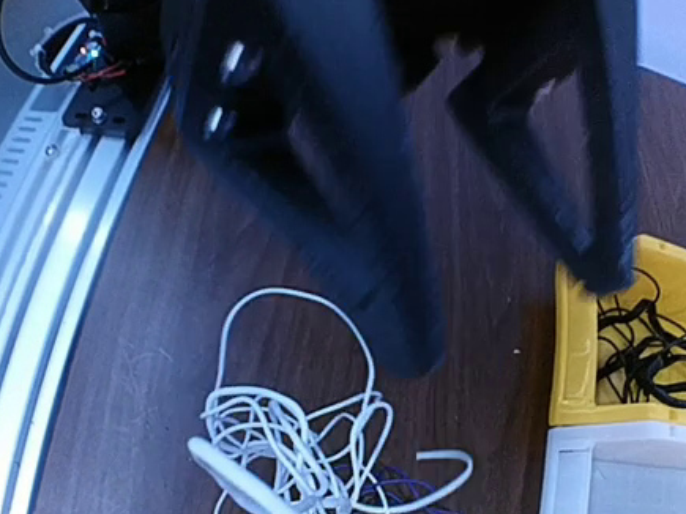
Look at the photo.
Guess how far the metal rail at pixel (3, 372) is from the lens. Approx. 29.4 centimetres
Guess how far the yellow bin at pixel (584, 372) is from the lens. Approx. 30.0 centimetres
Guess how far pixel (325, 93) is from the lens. Approx. 7.9 centimetres
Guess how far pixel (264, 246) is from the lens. Approx. 36.1 centimetres
